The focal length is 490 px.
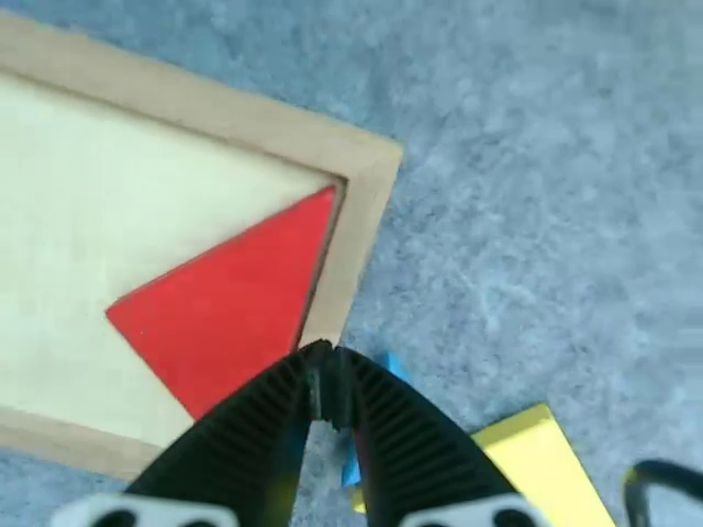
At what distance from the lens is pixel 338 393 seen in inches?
4.32

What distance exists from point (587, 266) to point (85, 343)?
13.8 cm

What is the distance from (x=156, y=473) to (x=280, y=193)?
6.5 cm

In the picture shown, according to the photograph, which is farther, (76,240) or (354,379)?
(76,240)

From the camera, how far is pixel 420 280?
0.131 metres

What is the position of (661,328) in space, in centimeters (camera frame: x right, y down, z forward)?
(8.1, 1.8, 13.6)

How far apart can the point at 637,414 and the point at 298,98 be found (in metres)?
0.131

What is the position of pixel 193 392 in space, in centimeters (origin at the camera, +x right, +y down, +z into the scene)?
(-4.6, 3.5, 13.5)

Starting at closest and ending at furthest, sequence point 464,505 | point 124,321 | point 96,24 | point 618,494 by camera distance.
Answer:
point 464,505
point 96,24
point 124,321
point 618,494

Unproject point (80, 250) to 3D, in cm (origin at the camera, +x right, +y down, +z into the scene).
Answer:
(-7.3, -0.3, 12.8)

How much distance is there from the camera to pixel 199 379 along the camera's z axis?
0.133 m

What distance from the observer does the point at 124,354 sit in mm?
141

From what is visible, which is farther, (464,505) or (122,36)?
(122,36)

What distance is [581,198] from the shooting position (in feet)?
0.396

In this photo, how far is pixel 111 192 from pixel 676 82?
132 mm

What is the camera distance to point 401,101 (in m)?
0.112

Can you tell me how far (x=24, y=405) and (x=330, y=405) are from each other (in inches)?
4.10

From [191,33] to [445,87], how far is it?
0.056 metres

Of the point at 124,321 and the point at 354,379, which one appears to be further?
the point at 124,321

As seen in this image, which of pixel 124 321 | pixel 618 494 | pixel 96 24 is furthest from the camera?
pixel 618 494

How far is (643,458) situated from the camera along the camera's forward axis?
6.07 inches

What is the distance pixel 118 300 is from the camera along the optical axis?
0.414ft

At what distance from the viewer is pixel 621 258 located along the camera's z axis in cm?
12.7
